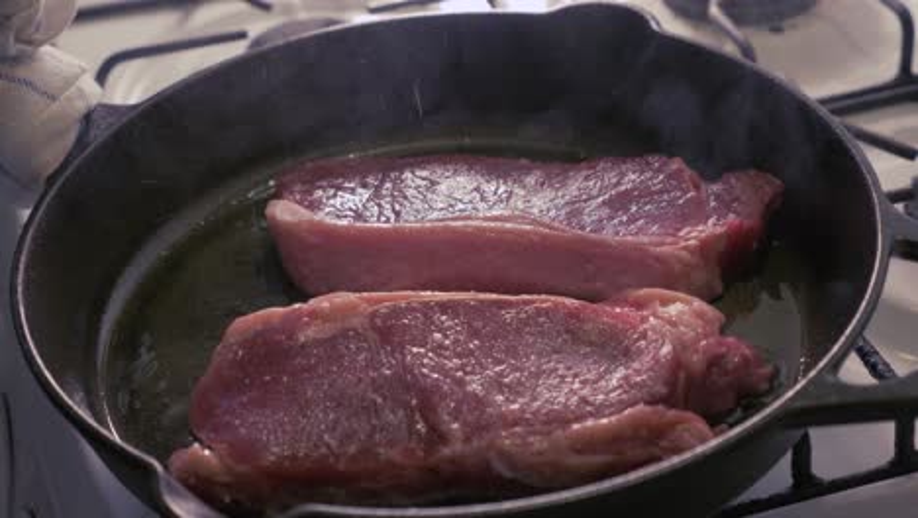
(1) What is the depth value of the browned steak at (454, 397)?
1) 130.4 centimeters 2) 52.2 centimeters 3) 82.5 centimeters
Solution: 2) 52.2 centimeters
